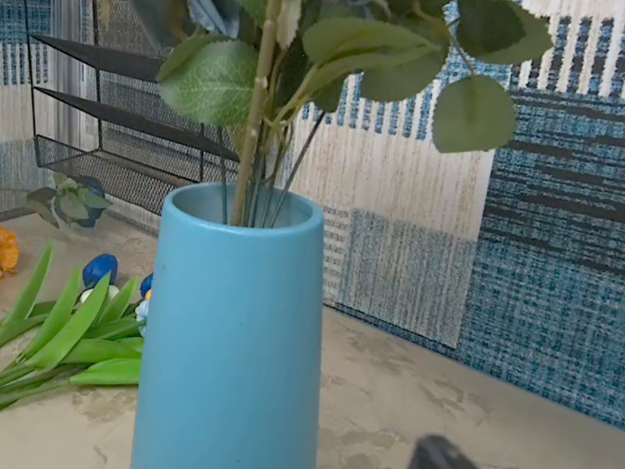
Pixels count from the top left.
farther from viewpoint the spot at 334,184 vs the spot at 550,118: The spot at 334,184.
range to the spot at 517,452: 49 centimetres.
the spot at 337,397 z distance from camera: 51 centimetres.
